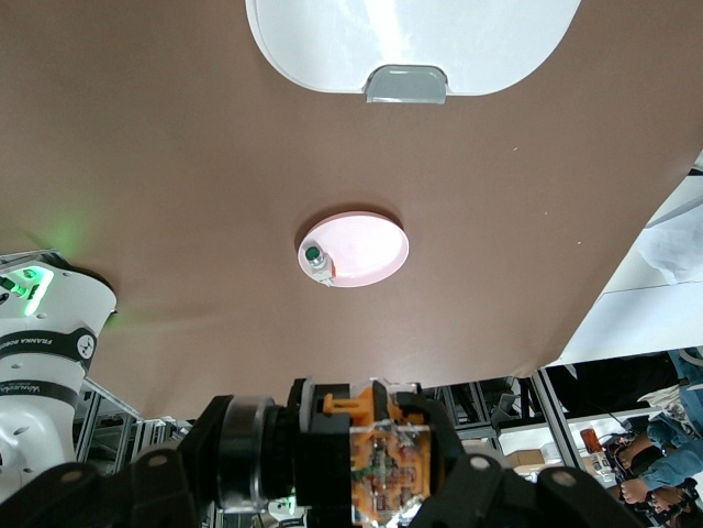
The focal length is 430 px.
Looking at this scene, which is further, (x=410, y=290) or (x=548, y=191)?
(x=410, y=290)

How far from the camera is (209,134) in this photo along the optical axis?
0.522 metres

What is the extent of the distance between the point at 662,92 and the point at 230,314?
0.779 meters

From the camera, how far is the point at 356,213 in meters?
0.650

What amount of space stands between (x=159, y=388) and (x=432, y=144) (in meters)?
0.920

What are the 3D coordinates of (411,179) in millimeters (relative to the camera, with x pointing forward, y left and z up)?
(618, -82, 129)

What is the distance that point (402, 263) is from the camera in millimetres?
738

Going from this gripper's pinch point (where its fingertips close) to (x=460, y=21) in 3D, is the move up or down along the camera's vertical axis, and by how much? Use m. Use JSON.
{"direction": "up", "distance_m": 0.239}

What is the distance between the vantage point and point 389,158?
584 mm

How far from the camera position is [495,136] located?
0.574 meters

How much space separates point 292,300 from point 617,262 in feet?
2.161

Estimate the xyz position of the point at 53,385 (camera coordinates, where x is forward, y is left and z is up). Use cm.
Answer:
(60.5, 43.2, -16.7)

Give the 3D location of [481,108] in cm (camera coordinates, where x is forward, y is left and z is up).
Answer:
(53.7, -16.0, 20.3)

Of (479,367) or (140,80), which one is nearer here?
(140,80)

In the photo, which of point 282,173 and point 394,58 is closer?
point 394,58

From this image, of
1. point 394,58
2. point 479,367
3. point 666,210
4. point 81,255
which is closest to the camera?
point 394,58

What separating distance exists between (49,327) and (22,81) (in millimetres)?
359

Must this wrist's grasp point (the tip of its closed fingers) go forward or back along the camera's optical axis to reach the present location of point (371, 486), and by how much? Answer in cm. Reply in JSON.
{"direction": "back", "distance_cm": 4.1}

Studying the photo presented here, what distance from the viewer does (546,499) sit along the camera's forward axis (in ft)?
0.326

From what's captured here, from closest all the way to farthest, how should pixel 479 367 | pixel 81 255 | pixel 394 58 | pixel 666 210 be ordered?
1. pixel 394 58
2. pixel 81 255
3. pixel 666 210
4. pixel 479 367

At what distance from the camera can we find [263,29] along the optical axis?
29.2 centimetres

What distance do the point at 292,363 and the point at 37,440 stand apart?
54.8 centimetres

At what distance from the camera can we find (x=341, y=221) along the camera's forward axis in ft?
2.159

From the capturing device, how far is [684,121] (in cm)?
58.8

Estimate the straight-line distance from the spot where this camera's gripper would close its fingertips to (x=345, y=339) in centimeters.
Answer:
82.4

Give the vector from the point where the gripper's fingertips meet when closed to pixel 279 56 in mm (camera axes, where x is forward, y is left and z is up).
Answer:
(143, 44, 216)

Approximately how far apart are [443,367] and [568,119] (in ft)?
2.536
